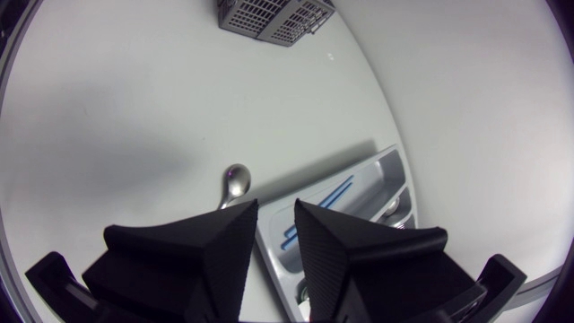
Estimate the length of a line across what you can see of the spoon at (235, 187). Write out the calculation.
Actual size ≈ 2.7 cm
Endpoints: (224, 185), (248, 190)
Apparent size = √((248 − 224)² + (190 − 185)²) = 25 px
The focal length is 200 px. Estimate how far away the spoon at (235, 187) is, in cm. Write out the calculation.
Depth = focal length × actual size ÷ apparent size = 200 × 2.7 ÷ 25 = 21.6 cm
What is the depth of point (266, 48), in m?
0.309
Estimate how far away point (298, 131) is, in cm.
29.4
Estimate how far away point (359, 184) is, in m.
0.353
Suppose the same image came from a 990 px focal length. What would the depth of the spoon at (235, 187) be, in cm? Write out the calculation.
Depth = focal length × actual size ÷ apparent size = 990 × 2.7 ÷ 25 = 106.9 cm
